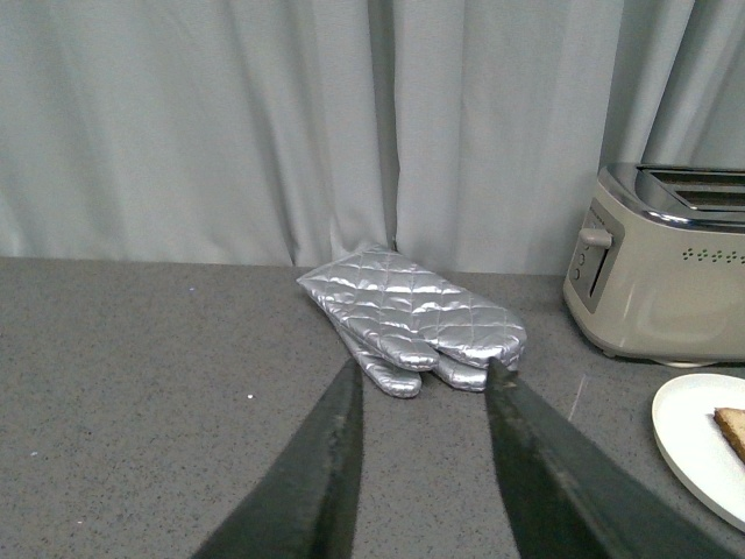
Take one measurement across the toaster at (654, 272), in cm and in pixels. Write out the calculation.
Physical span ≈ 22.4 cm
Edges: (654, 167), (654, 360)
Apparent span = 360 - 167 = 193 px
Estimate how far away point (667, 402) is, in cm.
46.9
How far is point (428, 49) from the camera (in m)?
0.52
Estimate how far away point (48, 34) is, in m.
0.54
